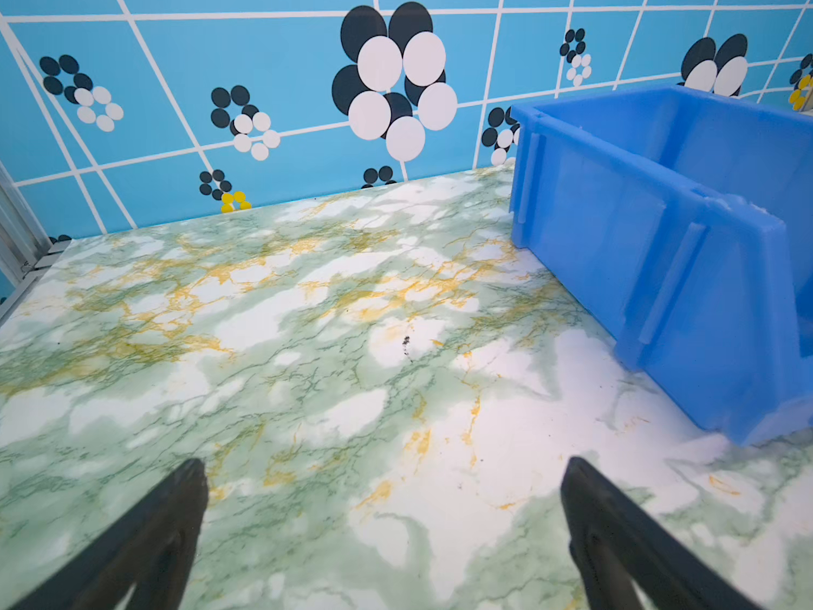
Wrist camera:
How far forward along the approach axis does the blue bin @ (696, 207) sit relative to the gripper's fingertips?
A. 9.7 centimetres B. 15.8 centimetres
A
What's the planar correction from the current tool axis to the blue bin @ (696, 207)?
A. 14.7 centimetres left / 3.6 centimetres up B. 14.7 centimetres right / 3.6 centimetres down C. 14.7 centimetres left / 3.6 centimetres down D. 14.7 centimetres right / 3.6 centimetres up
D
